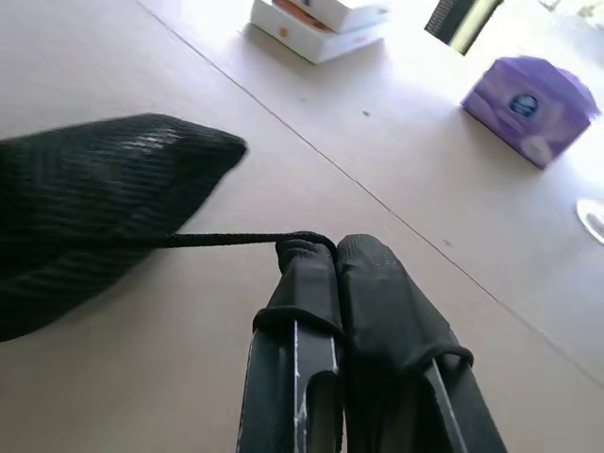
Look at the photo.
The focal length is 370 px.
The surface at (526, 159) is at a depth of 375 mm.
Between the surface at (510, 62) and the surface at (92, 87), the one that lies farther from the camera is the surface at (510, 62).
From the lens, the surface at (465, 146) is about 355 mm away.
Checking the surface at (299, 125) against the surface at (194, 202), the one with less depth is the surface at (194, 202).
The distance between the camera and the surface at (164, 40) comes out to 314 mm.
